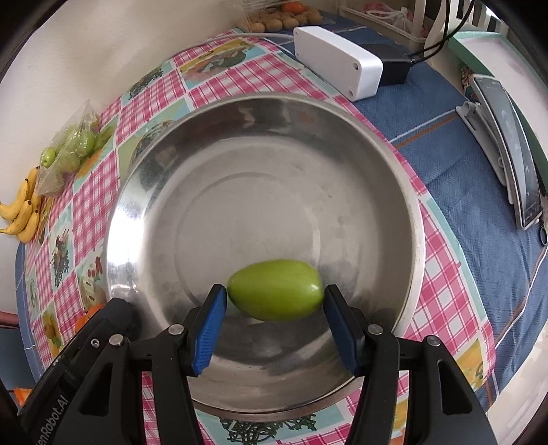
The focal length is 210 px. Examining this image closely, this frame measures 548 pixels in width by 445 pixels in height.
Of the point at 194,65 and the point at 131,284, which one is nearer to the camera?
the point at 131,284

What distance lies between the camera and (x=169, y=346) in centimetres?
6.3

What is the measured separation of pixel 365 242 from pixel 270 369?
105 mm

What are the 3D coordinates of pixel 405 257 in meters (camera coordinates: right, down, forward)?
(0.073, 0.012, 0.098)

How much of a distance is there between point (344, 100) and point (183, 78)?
0.221m

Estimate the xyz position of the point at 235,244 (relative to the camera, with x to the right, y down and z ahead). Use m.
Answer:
(-0.027, 0.007, 0.148)

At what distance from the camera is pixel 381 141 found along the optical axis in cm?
10.9

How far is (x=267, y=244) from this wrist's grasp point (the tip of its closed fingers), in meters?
0.033

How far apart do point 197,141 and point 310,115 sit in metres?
0.096

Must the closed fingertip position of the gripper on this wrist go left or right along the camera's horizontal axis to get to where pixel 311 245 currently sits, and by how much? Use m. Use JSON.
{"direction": "right", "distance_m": 0.024}

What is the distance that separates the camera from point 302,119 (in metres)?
0.138

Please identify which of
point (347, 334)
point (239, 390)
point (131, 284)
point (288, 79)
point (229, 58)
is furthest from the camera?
point (229, 58)

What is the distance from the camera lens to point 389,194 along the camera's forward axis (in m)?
0.111

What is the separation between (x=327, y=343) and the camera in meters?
0.117

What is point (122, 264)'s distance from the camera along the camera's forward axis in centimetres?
14.2

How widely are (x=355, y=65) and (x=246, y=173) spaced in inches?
5.30

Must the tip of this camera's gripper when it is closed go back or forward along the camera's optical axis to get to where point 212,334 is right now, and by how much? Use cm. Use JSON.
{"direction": "back", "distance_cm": 4.4}

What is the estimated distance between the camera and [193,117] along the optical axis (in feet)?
0.476

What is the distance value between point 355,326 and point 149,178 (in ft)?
0.603

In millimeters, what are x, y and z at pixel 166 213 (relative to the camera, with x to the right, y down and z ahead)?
(-91, -19, 163)

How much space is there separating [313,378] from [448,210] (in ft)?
0.514

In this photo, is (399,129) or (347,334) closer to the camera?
(347,334)

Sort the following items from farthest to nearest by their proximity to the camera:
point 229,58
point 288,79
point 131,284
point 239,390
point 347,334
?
1. point 229,58
2. point 288,79
3. point 131,284
4. point 239,390
5. point 347,334

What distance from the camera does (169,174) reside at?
0.164 meters

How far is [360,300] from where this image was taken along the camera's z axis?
0.393 ft

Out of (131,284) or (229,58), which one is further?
(229,58)

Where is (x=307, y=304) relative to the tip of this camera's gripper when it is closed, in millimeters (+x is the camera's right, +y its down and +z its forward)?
(16, -2, -30)
